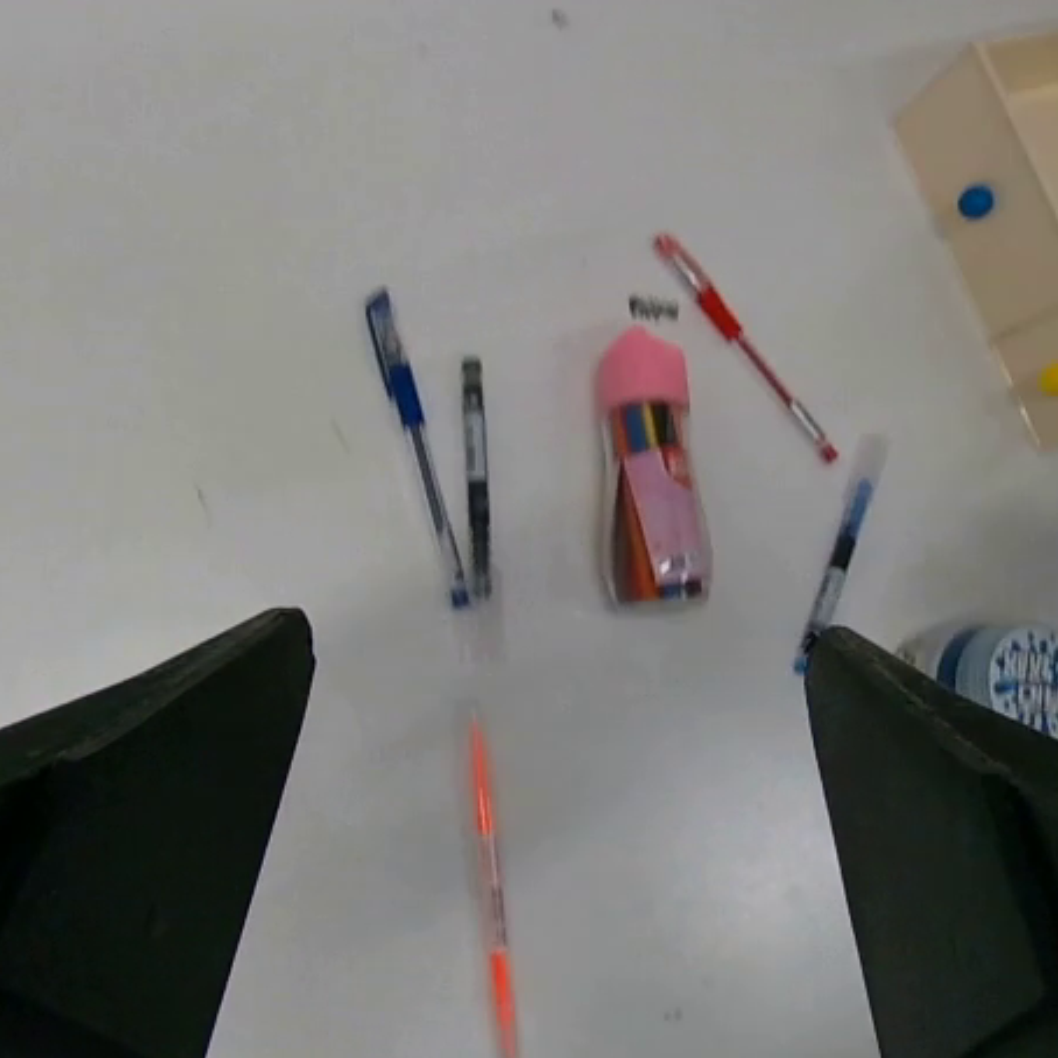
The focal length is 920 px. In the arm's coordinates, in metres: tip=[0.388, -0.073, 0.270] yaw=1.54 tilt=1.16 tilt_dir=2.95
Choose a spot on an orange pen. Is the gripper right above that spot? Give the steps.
Orange pen: pixel (504, 1003)
Going straight down, the gripper lands at: (367, 716)
Offset right in the picture ≈ 0.064 m
Offset up in the picture ≈ -0.115 m
Picture right, in the arm's axes = (cos(yaw), sin(yaw)) = (cos(1.54), sin(1.54)) = (0.031, 1.000)
Picture up, in the arm's axes = (-sin(yaw), cos(yaw)) = (-1.000, 0.031)
Move = offset right × picture right + offset up × picture up = 0.064 × (0.031, 1.000) + (-0.115) × (-1.000, 0.031) = (0.117, 0.060) m
Target = tip + move = (0.388, -0.073) + (0.117, 0.060) = (0.505, -0.013) m
Length of the move = √(0.117² + 0.060²) = 0.131 m
Lined up (within 0.02 m)? 0.131 ≥ 0.02, so no
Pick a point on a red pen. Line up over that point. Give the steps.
Red pen: pixel (665, 245)
Going straight down, the gripper lands at: (367, 716)
Offset right in the picture ≈ 0.136 m
Offset up in the picture ≈ 0.244 m
Picture right, in the arm's axes = (cos(yaw), sin(yaw)) = (cos(1.54), sin(1.54)) = (0.031, 1.000)
Picture up, in the arm's axes = (-sin(yaw), cos(yaw)) = (-1.000, 0.031)
Move = offset right × picture right + offset up × picture up = 0.136 × (0.031, 1.000) + 0.244 × (-1.000, 0.031) = (-0.240, 0.144) m
Target = tip + move = (0.388, -0.073) + (-0.240, 0.144) = (0.148, 0.071) m
Length of the move = √((-0.240)² + 0.144²) = 0.280 m
Lined up before moving (within 0.02 m)? 0.280 ≥ 0.02, so no
